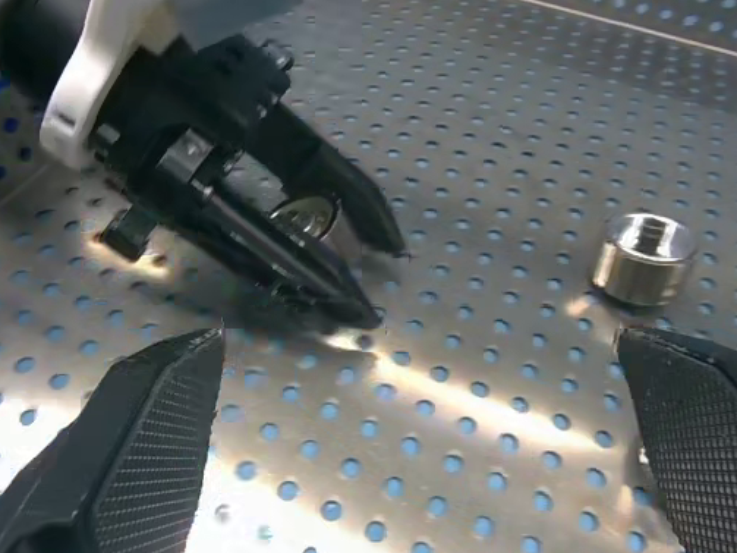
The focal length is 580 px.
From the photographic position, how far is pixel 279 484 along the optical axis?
192 millimetres

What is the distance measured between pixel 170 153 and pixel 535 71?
10.54 inches

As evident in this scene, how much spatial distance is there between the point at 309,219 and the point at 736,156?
0.821ft

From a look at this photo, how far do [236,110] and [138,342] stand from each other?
98 millimetres

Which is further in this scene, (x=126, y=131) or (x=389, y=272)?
(x=389, y=272)

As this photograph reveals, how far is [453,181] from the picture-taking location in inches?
11.47

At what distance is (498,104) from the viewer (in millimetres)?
337

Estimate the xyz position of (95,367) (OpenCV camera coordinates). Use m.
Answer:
(-0.102, 0.034, 0.213)

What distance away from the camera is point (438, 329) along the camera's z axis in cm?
23.4

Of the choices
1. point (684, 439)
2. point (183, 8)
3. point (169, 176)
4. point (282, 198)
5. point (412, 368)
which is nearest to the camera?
point (684, 439)

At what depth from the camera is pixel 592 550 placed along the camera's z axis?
18.6 centimetres

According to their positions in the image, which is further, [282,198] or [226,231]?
[282,198]

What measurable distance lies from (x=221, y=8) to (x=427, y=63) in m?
0.237

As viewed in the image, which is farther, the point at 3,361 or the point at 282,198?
the point at 282,198

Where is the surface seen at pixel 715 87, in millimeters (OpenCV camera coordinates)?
(220, -120, 370)

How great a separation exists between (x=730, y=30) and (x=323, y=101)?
28.1 centimetres

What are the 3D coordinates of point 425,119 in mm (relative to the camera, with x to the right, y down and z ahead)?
(31, -87, 322)

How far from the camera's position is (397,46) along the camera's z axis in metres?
0.368

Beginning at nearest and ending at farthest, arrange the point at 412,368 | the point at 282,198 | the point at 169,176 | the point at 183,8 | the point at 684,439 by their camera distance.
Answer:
1. the point at 684,439
2. the point at 183,8
3. the point at 169,176
4. the point at 412,368
5. the point at 282,198

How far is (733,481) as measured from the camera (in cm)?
7.3

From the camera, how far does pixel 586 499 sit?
0.196 metres

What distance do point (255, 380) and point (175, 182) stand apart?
0.078 m

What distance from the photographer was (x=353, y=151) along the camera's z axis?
29.9 cm
